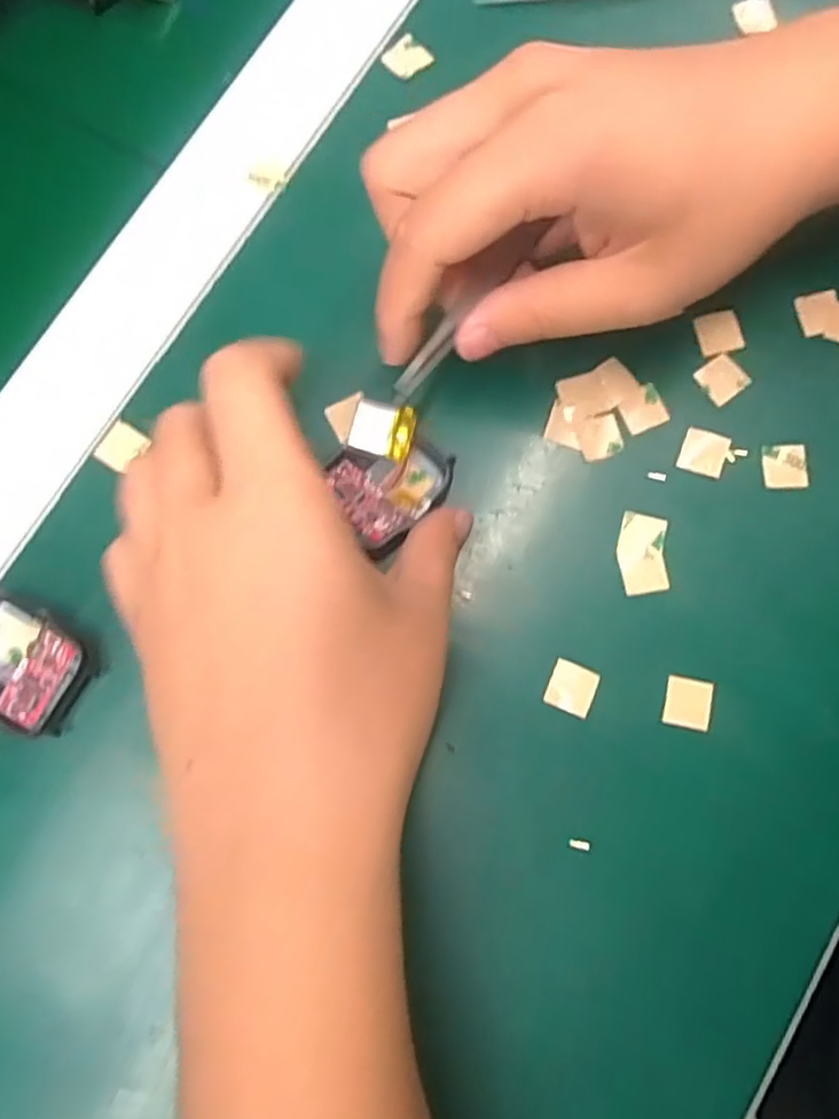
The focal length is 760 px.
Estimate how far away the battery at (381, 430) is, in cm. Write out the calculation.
Edge pixels: (351, 423), (414, 439)
Real size ≈ 2.2 cm
Apparent size = √((414 - 351)² + (439 - 423)²) = 65 px
Distance = focal length · real size / apparent size = 760 · 2.2 / 65 = 25.7 cm
